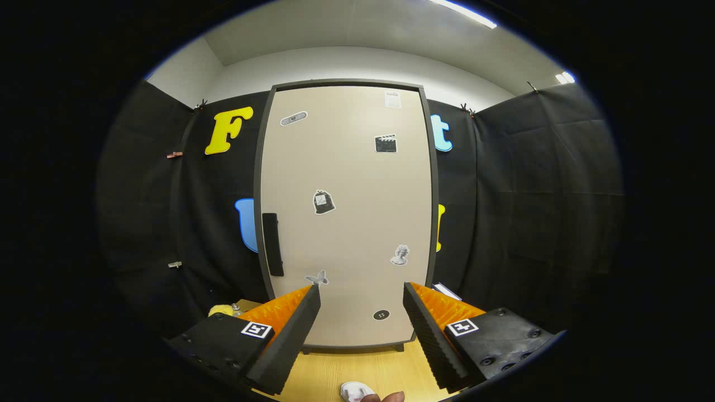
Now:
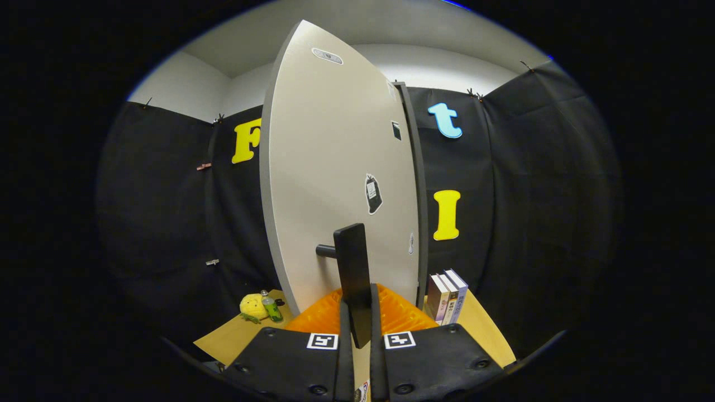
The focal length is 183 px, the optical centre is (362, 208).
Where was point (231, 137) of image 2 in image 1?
[209, 125]
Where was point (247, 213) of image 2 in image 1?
[214, 206]
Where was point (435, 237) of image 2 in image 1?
hidden
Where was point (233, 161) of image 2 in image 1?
[207, 151]
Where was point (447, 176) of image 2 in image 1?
hidden
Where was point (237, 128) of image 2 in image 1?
[217, 116]
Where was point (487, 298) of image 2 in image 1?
hidden
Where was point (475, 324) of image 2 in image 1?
hidden
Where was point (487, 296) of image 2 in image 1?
hidden
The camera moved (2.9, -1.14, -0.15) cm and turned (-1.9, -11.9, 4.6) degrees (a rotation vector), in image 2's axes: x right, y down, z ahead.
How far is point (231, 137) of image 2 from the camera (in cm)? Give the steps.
Match in image 1: (209, 125)
Lens distortion: too large to triangulate
Estimated depth ≈ 75.2 cm
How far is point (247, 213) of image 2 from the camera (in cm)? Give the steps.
Match in image 1: (214, 206)
Lens distortion: too large to triangulate
Estimated depth ≈ 81.0 cm
